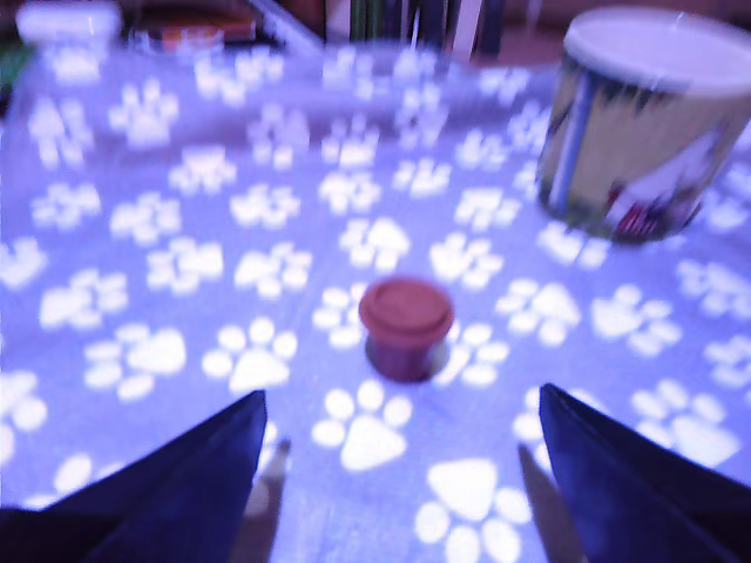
Q1. What's the straight distance from the paw-print purple-blue cloth table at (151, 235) over to the printed ceramic coffee cup at (641, 124)?
A1. Roughly 21.0 cm

Q2. Seen from the camera, which is farther off, the printed ceramic coffee cup or the paw-print purple-blue cloth table?
A2. The paw-print purple-blue cloth table

Q3. How much jaw opening does the reddish-brown round coffee capsule require?
A3. Roughly 2.8 cm

